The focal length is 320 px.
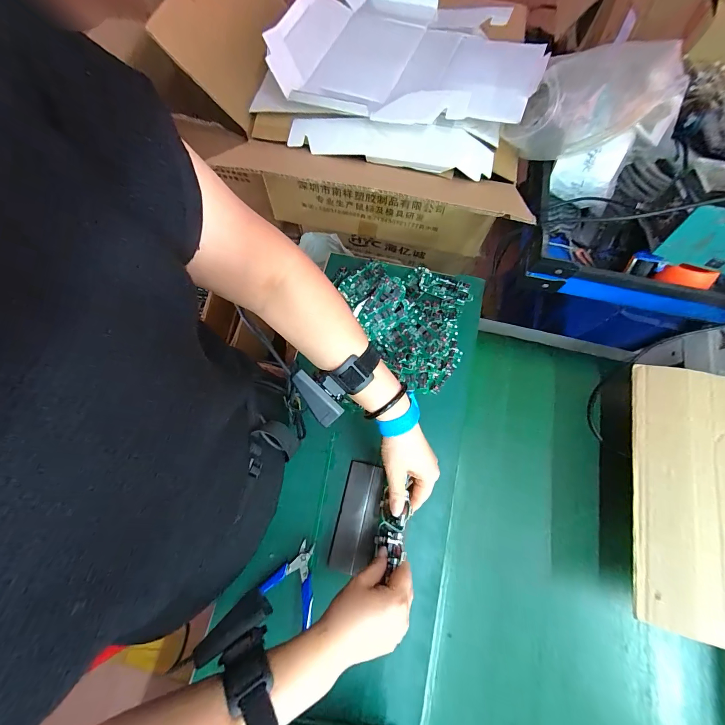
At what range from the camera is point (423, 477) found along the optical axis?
14.70 inches

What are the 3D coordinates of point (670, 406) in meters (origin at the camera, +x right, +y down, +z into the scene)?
(0.435, 0.062, 0.454)

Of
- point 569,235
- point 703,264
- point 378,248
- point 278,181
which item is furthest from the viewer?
point 378,248

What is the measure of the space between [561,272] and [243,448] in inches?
21.18

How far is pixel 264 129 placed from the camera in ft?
1.887

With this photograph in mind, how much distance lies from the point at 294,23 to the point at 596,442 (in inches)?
35.76

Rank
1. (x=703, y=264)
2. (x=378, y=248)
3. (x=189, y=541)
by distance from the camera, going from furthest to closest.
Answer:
(x=378, y=248) → (x=703, y=264) → (x=189, y=541)

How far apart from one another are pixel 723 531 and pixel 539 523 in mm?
202

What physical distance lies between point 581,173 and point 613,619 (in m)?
0.679

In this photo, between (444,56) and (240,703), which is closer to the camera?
(240,703)

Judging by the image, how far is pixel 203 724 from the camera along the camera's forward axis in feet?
0.801

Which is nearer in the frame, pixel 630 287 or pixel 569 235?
pixel 630 287

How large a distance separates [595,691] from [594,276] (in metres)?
0.583

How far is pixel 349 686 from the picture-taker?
1.376 feet

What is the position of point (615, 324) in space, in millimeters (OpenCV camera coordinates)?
(544, -82, 691)

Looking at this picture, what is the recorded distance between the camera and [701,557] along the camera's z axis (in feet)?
1.272

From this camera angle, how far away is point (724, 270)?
48.7 cm

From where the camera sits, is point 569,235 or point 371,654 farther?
point 569,235

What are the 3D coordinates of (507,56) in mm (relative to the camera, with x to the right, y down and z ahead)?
(261, -550, 579)

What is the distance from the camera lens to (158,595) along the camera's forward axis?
207mm

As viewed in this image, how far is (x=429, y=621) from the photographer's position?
439mm

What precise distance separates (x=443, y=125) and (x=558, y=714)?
2.850 ft

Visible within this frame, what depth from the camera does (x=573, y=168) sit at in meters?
0.548
